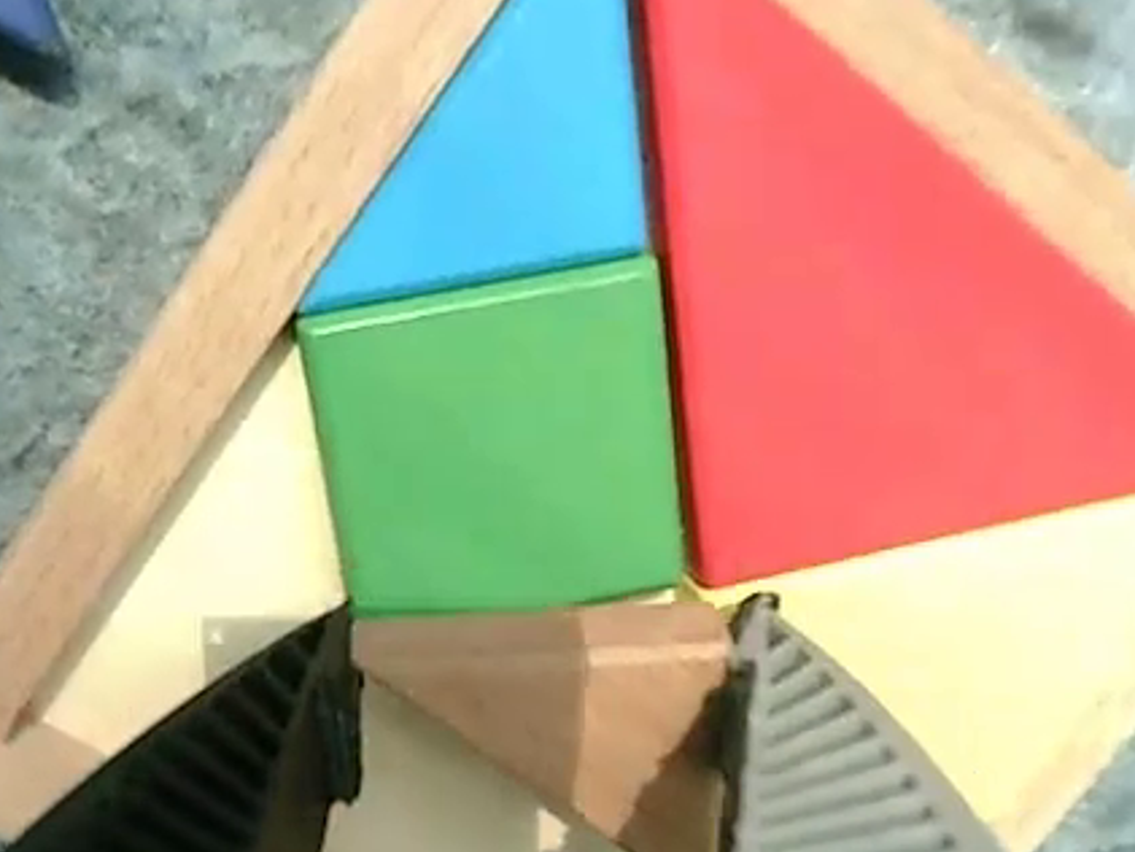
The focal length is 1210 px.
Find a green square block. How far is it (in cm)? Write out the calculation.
Pixel: (494, 419)
Opposite edges: (327, 481), (671, 419)
Size in the image = sqrt((671 - 327)^2 + (481 - 419)^2) = 350 px
Physical size: about 3.5 cm
Distance = focal length * physical size / size in the image = 1210 * 3.5 / 350 = 12.1 cm
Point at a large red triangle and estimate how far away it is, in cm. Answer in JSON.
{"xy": [907, 370], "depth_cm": 12.6}
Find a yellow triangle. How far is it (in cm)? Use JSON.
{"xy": [1020, 645], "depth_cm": 13.8}
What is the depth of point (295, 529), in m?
0.127
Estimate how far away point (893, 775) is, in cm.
9.8
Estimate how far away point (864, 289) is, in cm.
12.3
